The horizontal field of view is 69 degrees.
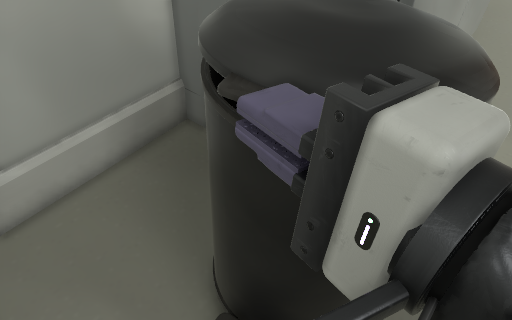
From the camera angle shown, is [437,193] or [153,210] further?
[153,210]

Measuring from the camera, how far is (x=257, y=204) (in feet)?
1.036

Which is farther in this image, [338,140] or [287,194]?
[287,194]

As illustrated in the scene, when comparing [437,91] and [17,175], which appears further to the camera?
[17,175]

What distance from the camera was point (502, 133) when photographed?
0.136 meters

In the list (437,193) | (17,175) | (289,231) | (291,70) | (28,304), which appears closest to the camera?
(437,193)

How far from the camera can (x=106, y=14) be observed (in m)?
0.590

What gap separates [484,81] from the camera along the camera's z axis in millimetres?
258

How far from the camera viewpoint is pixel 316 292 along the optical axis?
373 millimetres

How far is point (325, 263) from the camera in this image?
0.179m

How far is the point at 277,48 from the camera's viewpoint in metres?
0.245

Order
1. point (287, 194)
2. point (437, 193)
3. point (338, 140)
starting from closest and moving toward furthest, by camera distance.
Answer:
1. point (437, 193)
2. point (338, 140)
3. point (287, 194)

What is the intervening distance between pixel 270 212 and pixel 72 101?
0.453 metres

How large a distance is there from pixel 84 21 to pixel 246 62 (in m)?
0.432

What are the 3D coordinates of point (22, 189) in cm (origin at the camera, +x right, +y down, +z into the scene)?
(-37.1, 4.7, 59.1)

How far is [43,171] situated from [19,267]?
0.495 ft

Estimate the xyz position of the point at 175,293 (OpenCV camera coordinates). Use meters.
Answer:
(-0.116, 0.192, 0.536)

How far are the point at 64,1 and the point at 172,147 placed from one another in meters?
0.329

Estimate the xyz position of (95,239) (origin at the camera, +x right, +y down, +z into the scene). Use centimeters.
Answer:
(-25.8, 12.8, 59.8)

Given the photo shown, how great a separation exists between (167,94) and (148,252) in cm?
33.0

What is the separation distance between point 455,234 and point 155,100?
0.690 meters

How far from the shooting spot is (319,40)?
0.818ft

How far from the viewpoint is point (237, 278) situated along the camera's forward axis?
1.388 feet
